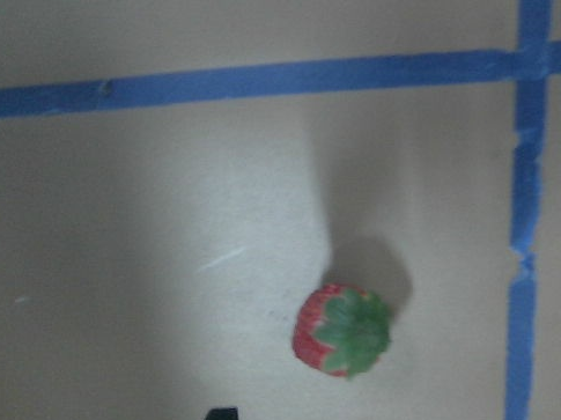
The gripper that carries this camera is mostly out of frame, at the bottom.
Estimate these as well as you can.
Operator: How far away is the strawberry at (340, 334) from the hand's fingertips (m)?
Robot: 0.030
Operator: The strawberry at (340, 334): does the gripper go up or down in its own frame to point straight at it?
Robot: up
